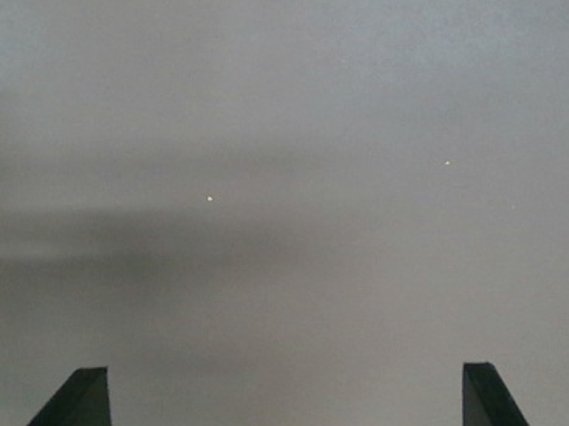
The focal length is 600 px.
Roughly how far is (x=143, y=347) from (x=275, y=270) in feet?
0.55

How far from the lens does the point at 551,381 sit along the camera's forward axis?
0.64m

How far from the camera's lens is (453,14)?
0.57 meters

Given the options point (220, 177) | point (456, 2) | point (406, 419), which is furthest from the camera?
point (406, 419)

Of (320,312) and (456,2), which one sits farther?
(320,312)

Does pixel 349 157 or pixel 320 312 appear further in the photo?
pixel 320 312

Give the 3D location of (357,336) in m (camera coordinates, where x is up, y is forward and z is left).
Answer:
(-0.131, 0.650, -0.078)

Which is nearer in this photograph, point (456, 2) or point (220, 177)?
point (456, 2)

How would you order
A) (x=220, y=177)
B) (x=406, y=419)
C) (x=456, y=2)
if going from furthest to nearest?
(x=406, y=419)
(x=220, y=177)
(x=456, y=2)

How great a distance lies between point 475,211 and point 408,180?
0.250ft

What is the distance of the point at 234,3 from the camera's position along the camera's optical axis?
1.917ft

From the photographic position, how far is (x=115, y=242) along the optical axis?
25.64 inches

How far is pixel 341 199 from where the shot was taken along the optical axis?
0.62 meters

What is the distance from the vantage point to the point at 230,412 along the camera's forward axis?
2.240 ft

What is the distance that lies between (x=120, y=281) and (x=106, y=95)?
19.7cm

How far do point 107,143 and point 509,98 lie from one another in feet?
1.35

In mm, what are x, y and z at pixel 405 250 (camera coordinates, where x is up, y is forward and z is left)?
(-38, 624, -126)

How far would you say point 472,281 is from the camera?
62.5cm

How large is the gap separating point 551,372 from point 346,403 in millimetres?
222

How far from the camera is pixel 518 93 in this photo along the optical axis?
22.76 inches

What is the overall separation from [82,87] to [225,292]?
258mm

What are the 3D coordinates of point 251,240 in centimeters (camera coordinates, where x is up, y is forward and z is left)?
(-2.8, 63.7, 3.3)

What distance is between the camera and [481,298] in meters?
0.63
